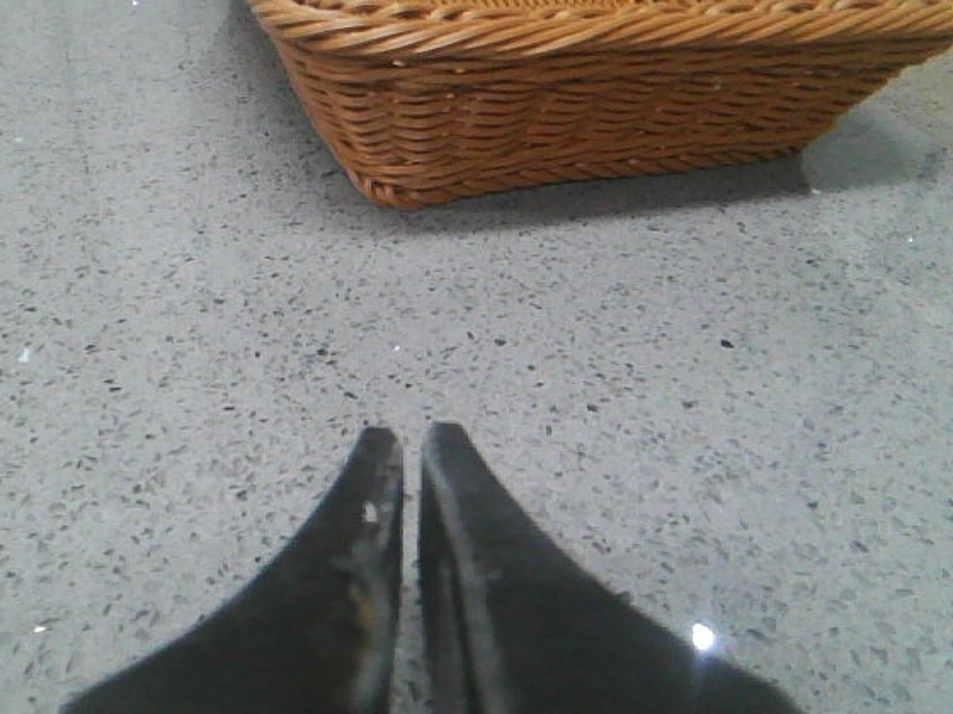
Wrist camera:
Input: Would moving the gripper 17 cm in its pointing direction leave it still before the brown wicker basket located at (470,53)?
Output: no
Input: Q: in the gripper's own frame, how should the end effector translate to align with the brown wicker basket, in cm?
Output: right: 1.7 cm and up: 5.3 cm
